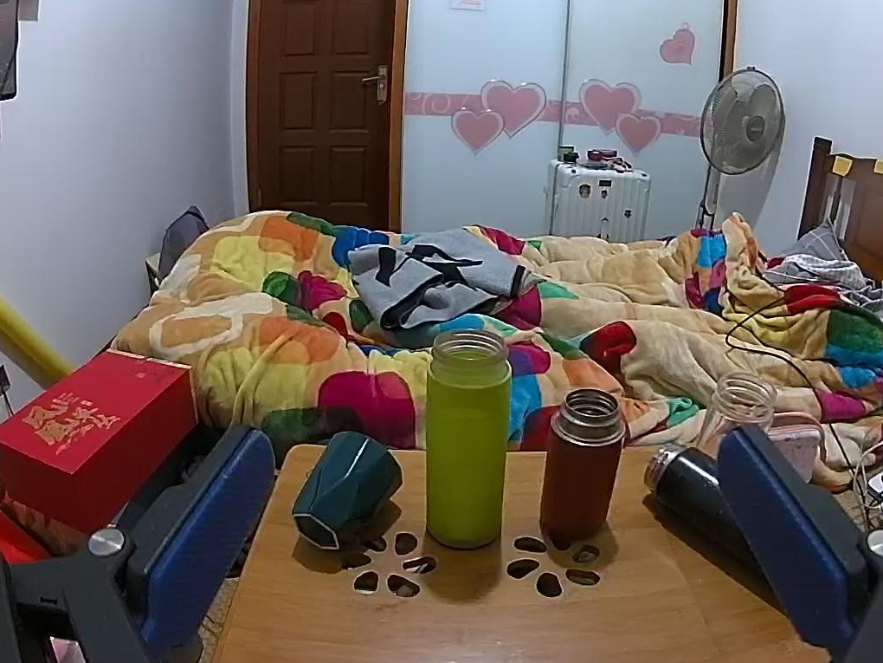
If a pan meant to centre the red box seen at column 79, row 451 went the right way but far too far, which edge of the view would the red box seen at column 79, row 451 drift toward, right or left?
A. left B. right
B
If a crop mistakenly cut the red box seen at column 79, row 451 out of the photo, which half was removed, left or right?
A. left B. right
A
